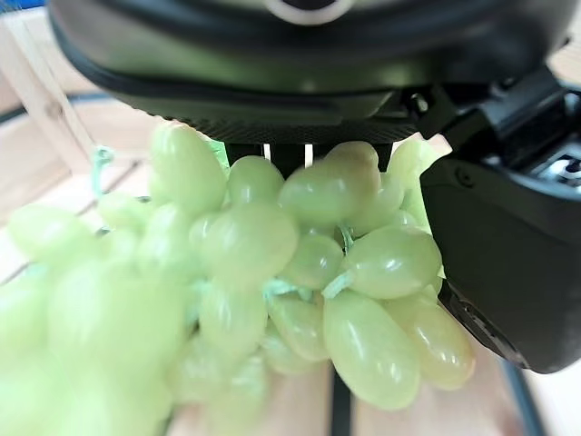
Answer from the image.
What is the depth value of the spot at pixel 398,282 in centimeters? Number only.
8.2
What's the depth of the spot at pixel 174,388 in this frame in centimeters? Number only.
9.1
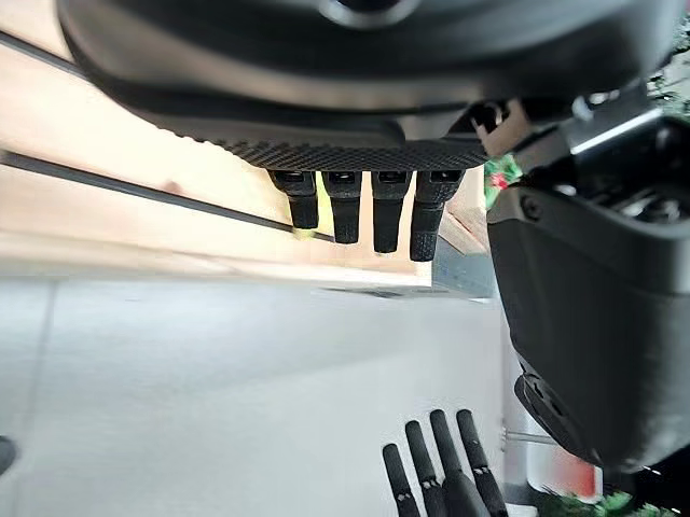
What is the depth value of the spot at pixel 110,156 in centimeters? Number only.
21.0
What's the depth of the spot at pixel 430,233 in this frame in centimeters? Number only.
16.7
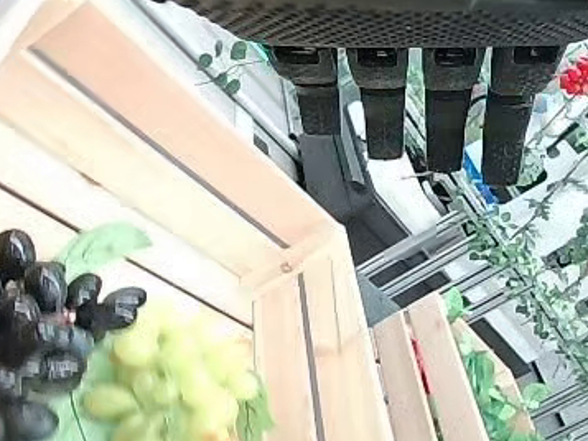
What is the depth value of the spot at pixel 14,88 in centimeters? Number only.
35.8
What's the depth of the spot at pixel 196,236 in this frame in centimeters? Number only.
46.1
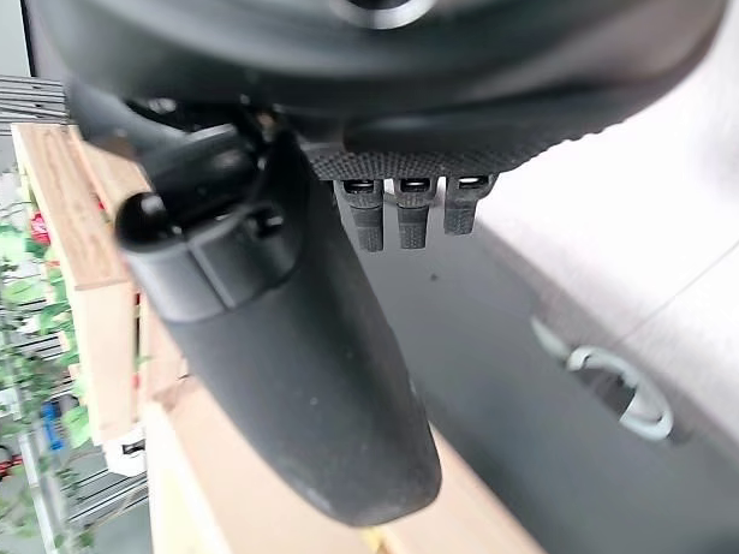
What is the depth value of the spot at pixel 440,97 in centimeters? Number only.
4.9
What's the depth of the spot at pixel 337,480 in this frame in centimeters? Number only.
7.1
